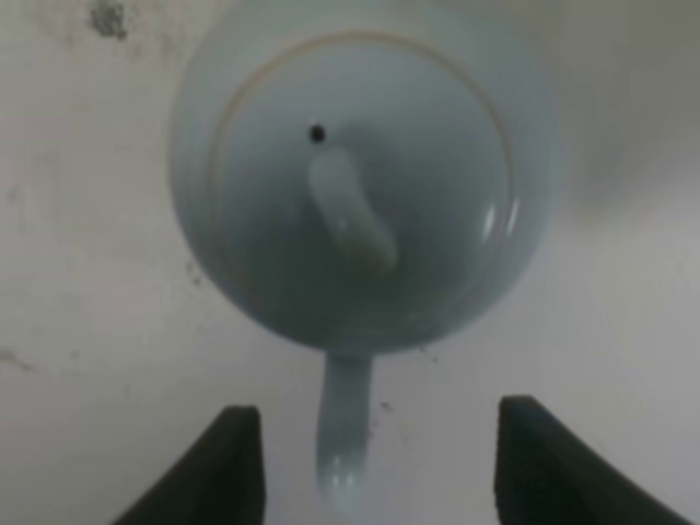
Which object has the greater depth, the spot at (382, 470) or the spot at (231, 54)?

The spot at (382, 470)

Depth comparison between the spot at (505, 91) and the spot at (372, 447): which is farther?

The spot at (372, 447)

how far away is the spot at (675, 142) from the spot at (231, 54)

About 4.4 inches

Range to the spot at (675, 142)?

About 6.6 inches

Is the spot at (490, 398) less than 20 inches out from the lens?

Yes

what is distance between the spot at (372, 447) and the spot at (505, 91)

About 4.3 inches

